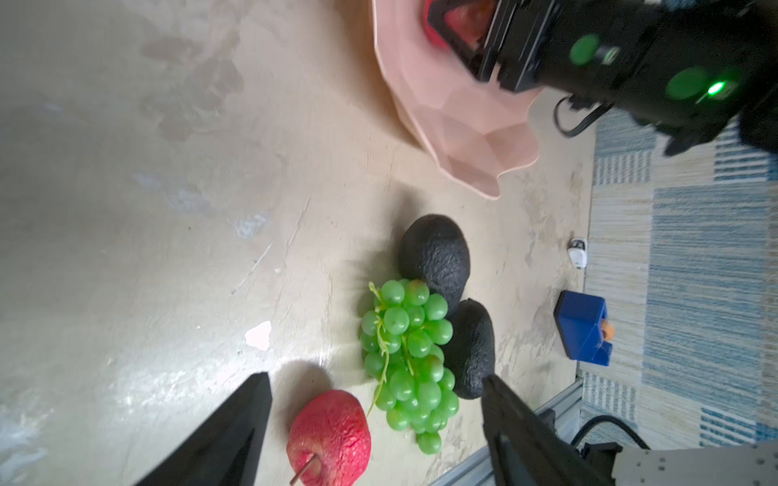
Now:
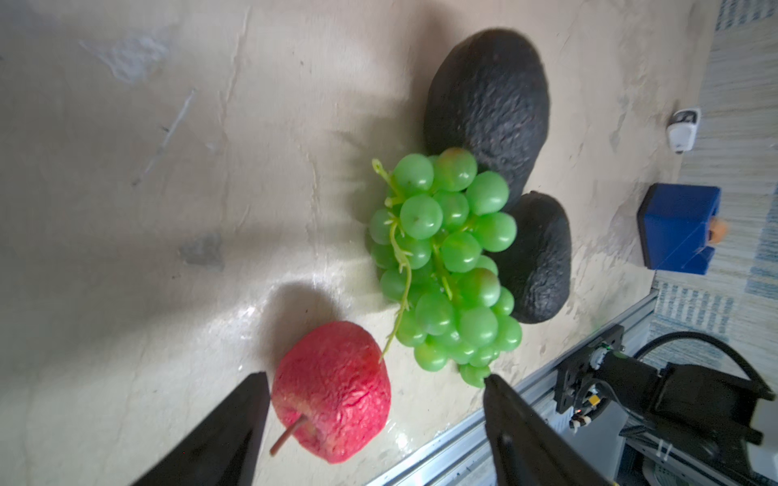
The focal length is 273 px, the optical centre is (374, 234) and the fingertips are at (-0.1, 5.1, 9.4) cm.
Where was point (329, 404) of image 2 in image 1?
[335, 445]
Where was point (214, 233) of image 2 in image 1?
[267, 323]
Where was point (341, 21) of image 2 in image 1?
[355, 199]
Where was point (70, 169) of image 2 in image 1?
[203, 284]
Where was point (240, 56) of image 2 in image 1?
[300, 221]
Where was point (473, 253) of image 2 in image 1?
[427, 345]
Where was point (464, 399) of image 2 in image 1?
[421, 467]
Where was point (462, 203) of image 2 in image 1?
[420, 312]
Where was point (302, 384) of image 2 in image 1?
[317, 431]
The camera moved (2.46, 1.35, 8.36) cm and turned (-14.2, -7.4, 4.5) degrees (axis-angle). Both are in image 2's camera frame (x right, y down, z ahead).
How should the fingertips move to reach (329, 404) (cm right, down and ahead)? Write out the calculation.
Match in image 1: (335, 445)
Lens distortion: small
Corrected for the turn = (335, 445) rotated by (14.2, 7.4, -4.5) degrees = (385, 353)
Disparity in x = 385 − 329 = 56 px
Pixels from centre = 385 − 374 = 11 px
Depth = (focal length × move right − pixels from centre × move ahead) ÷ disparity = (273 × 2.46 − 11 × 8.36) ÷ 56 = (671.58 − 91.96) ÷ 56 = 579.62 ÷ 56 = 10.4 cm
Right of the camera ≈ -1.7 cm
Down from the camera ≈ 6.1 cm
Offset = (right, down, depth) − fingertips = (-1.7, 6.1, 10.4) − (-0.1, 5.1, 9.4) = (-1.6, 1.0, 1.0) cm
If I closed now, would that point be between the fingertips? maybe
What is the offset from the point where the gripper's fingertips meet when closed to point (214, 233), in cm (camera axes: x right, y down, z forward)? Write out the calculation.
Match in image 1: (267, 323)
Lens distortion: small
Corrected for the turn = (267, 323) rotated by (14.2, 7.4, -4.5) degrees = (314, 256)
Disparity in x = 314 − 214 = 100 px
Pixels from centre = 314 − 374 = -60 px
Depth = (focal length × move right − pixels from centre × move ahead) ÷ disparity = (273 × 2.46 − (-60) × 8.36) ÷ 100 = (671.58 − (-501.6)) ÷ 100 = 1173.18 ÷ 100 = 11.7 cm
Right of the camera = (x − centre x) × depth ÷ focal length = (214 − 374) × 11.7 ÷ 273 = -6.9 cm
Down from the camera = (y − centre y) × depth ÷ focal length = (233 − 234) × 11.7 ÷ 273 = 0.0 cm
Offset = (right, down, depth) − fingertips = (-6.9, 0.0, 11.7) − (-0.1, 5.1, 9.4) = (-6.8, -5.1, 2.3) cm
If I closed now, would that point be between the fingertips? no
